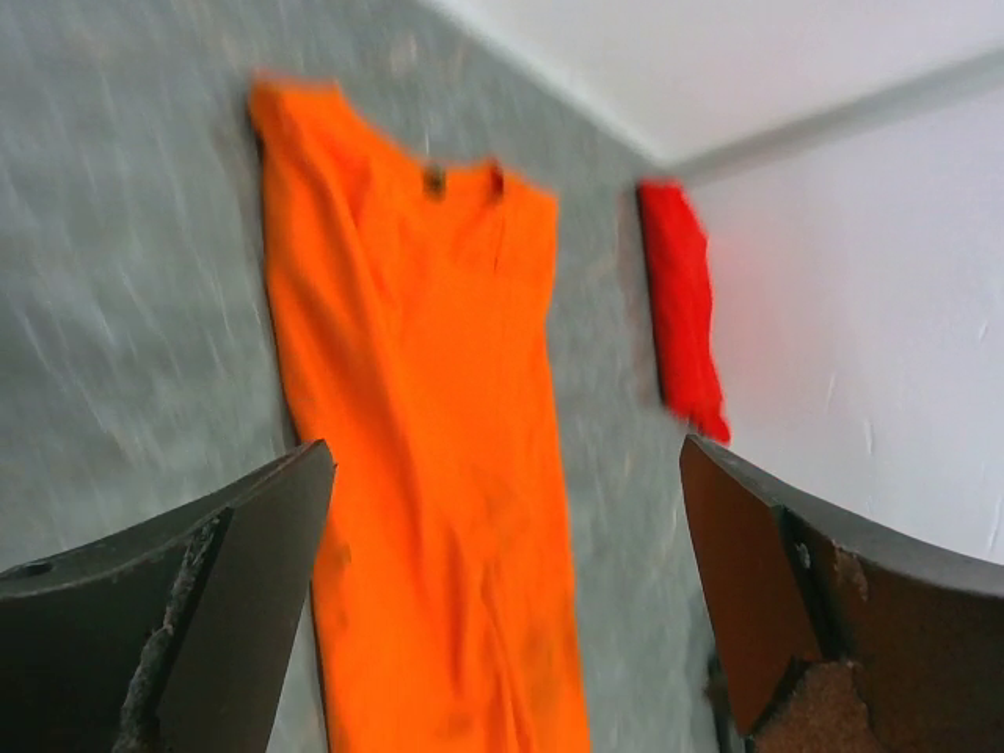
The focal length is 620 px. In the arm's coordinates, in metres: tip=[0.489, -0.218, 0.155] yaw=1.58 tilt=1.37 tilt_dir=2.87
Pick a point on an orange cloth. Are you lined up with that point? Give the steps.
Orange cloth: at (410, 275)
Where the gripper would land if lowered straight down: (200, 507)
Offset right in the picture ≈ 0.078 m
Offset up in the picture ≈ 0.126 m
Picture right, in the arm's axes = (cos(yaw), sin(yaw)) = (cos(1.58), sin(1.58)) = (-0.009, 1.000)
Picture up, in the arm's axes = (-sin(yaw), cos(yaw)) = (-1.000, -0.009)
Move = offset right × picture right + offset up × picture up = 0.078 × (-0.009, 1.000) + 0.126 × (-1.000, -0.009) = (-0.127, 0.077) m
Goal = tip + move = (0.489, -0.218) + (-0.127, 0.077) = (0.362, -0.141) m
Distance to move = √((-0.127)² + 0.077²) = 0.149 m
Lined up (within 0.02 m)? 0.149 ≥ 0.02, so no
